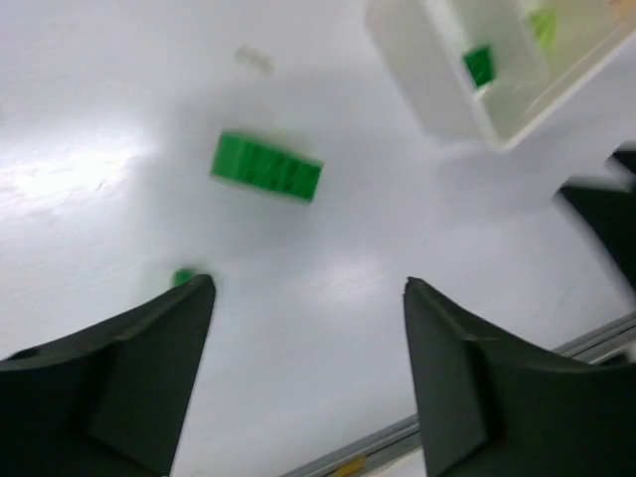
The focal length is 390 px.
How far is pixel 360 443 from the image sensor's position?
1.372 feet

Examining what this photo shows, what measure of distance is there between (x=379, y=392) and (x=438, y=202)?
0.207 m

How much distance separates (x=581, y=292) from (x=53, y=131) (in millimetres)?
577

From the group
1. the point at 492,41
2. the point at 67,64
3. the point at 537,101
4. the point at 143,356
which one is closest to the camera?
the point at 143,356

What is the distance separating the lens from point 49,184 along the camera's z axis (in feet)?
0.886

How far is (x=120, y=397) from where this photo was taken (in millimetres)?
84

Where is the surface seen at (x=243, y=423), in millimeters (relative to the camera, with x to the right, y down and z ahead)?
(-70, 171, 364)

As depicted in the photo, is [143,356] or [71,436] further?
[143,356]

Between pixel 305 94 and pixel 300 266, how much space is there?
0.477 ft

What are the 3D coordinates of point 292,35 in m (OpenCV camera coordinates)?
(-0.020, -0.162, 0.303)

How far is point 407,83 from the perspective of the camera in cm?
33.0

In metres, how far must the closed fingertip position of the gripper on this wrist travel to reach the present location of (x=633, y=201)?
0.171

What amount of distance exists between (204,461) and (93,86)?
32.8cm

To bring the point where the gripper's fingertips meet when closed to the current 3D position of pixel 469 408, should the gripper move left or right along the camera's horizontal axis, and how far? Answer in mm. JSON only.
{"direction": "right", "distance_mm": 37}

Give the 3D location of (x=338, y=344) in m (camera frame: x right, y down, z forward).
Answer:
(0.020, 0.099, 0.380)

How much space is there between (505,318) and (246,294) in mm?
304

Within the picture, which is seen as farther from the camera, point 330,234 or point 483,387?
point 330,234

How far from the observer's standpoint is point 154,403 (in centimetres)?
10.1

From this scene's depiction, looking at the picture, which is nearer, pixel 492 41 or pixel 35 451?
pixel 35 451

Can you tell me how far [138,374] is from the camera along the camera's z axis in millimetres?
92

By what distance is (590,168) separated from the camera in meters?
0.444

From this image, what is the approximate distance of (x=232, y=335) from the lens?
13.41 inches

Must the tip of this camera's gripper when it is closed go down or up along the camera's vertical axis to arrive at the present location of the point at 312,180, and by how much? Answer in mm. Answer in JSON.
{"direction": "up", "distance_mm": 63}

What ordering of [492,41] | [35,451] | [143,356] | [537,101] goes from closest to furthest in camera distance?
1. [35,451]
2. [143,356]
3. [537,101]
4. [492,41]

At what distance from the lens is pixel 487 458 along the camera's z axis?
0.074 m

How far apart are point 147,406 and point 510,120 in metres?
0.311

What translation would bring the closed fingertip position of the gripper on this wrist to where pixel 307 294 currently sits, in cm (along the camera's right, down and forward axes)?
(-0.4, 3.1, 20.7)
